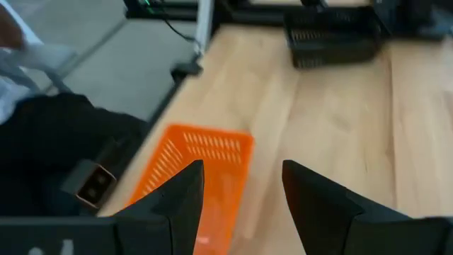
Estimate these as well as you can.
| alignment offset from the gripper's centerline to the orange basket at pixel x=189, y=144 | 6 cm to the left / 7 cm down |
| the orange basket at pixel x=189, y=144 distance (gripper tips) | 21 cm |
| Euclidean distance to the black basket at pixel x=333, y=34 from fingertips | 44 cm |
